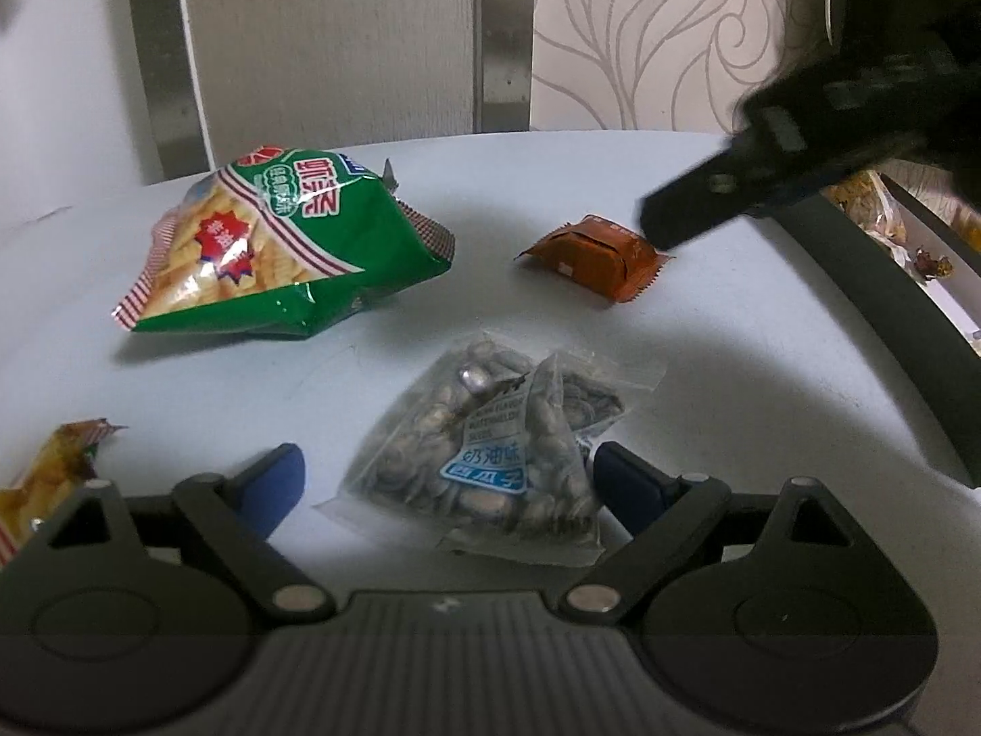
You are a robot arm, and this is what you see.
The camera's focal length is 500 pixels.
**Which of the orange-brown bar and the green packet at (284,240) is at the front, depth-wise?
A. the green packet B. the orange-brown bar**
A

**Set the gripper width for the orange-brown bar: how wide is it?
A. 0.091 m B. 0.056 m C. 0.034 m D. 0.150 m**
B

